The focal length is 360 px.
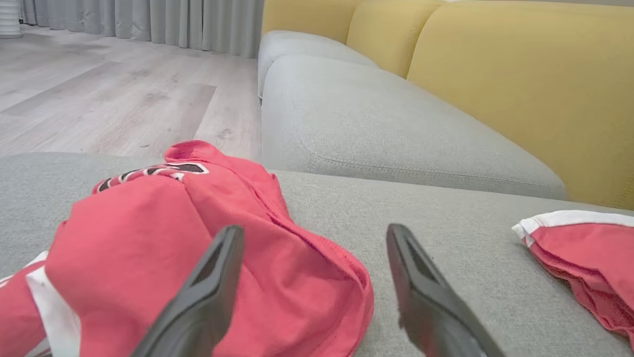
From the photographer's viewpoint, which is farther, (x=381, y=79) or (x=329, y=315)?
(x=381, y=79)

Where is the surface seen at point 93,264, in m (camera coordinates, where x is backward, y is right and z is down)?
(-0.143, -0.092, 0.035)

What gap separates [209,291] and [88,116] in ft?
5.509

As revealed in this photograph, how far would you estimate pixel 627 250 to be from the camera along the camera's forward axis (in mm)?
263

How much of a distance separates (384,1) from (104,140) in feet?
5.458

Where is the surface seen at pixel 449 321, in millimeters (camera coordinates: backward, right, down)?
(-75, 28, 31)

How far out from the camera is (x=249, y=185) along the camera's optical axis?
24.0 centimetres

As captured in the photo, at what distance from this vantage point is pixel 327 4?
8.609ft

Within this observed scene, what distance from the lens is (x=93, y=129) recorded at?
1.351m

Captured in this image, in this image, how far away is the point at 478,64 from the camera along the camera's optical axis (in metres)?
1.138

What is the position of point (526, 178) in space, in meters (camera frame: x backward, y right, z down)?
(-0.679, 0.398, 0.000)

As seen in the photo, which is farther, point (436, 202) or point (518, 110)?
point (518, 110)

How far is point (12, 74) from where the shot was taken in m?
1.778

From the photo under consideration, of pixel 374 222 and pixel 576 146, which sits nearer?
pixel 374 222

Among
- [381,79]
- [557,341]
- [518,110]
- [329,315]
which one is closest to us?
[329,315]

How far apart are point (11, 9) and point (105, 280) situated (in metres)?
3.310

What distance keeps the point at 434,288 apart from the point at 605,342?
23.4 cm

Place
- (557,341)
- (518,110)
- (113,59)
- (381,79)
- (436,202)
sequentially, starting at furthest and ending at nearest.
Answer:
(113,59) → (381,79) → (518,110) → (436,202) → (557,341)

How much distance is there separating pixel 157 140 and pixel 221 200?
131.6 centimetres

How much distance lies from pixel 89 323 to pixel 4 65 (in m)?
2.471

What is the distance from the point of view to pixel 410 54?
165.9 cm

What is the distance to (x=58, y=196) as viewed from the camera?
11.38 inches

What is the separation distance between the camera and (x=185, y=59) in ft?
9.375
